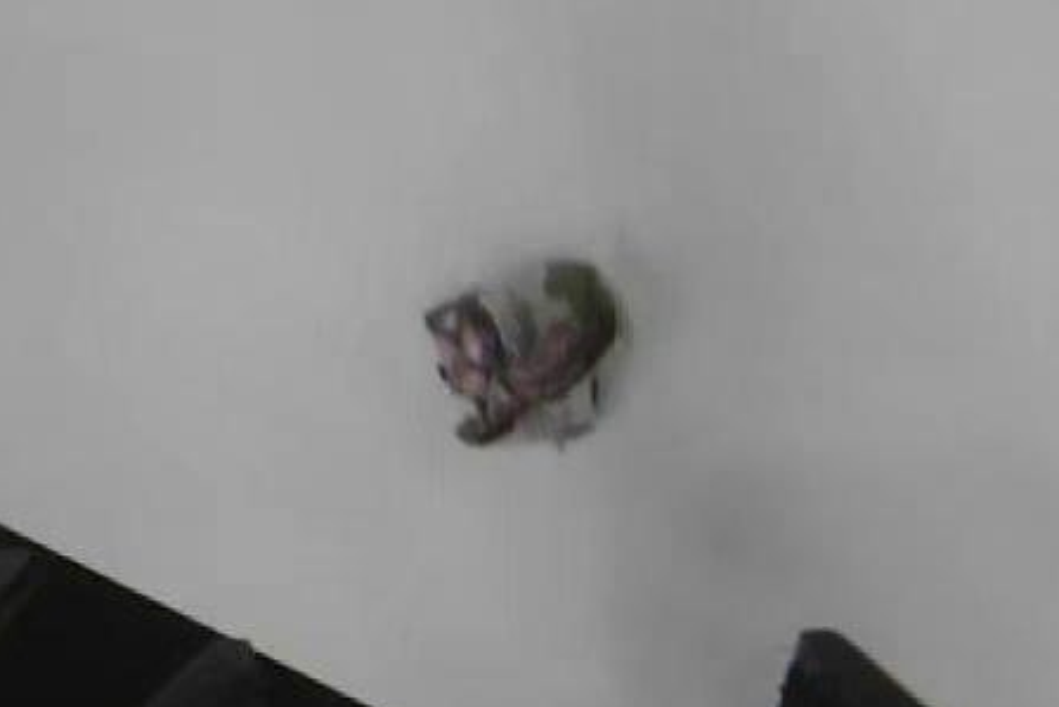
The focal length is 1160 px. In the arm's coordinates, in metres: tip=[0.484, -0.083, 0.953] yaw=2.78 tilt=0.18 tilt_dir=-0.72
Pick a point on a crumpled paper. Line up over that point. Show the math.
Crumpled paper: at (525, 355)
Where the gripper would land: (610, 298)
Error right in the picture ≈ -0.018 m
Error up in the picture ≈ -0.010 m
Picture right, in the arm's axes = (cos(yaw), sin(yaw)) = (cos(2.78), sin(2.78)) = (-0.935, 0.354)
Picture up, in the arm's axes = (-sin(yaw), cos(yaw)) = (-0.354, -0.935)
Move = error right × picture right + error up × picture up = -0.018 × (-0.935, 0.354) + (-0.010) × (-0.354, -0.935) = (0.020, 0.003) m
Goal = tip + move = (0.484, -0.083) + (0.020, 0.003) = (0.504, -0.080) m
Length of the move = √(0.020² + 0.003²) = 0.02022 m
Lined up to begin with (within 0.02 m)? 0.02022 ≥ 0.02, so no
